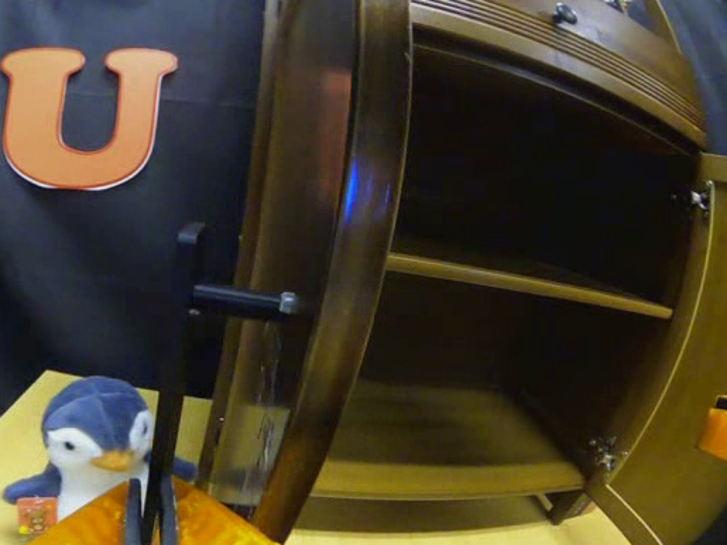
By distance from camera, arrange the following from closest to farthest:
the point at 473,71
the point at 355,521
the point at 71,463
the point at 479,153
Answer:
1. the point at 71,463
2. the point at 473,71
3. the point at 355,521
4. the point at 479,153

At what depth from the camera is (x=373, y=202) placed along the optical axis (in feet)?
0.365

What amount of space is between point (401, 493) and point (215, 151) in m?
0.604

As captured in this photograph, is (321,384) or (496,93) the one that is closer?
(321,384)

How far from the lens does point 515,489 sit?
50.5 centimetres

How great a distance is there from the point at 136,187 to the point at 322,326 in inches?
25.04

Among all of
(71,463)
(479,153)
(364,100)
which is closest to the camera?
(364,100)

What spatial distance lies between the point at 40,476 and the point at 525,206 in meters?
0.766

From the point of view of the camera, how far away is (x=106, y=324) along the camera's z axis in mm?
667

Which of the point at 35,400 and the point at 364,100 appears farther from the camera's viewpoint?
the point at 35,400

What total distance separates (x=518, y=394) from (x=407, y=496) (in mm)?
413

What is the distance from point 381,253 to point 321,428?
5.7 centimetres

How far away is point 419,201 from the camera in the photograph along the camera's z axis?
0.661 meters

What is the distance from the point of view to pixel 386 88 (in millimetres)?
106

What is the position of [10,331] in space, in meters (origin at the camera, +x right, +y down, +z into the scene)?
(-0.603, 0.120, 0.603)

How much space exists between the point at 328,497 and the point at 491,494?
210 mm

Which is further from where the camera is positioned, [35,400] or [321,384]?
[35,400]

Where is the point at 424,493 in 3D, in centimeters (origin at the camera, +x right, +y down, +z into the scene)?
(9.4, 27.3, 46.2)

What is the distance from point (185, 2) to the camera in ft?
1.955

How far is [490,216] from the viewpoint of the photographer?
0.703m

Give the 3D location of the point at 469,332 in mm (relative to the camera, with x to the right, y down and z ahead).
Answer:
(190, 111, 772)

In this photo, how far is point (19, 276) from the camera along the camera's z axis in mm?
571

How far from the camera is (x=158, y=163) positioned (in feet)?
2.076
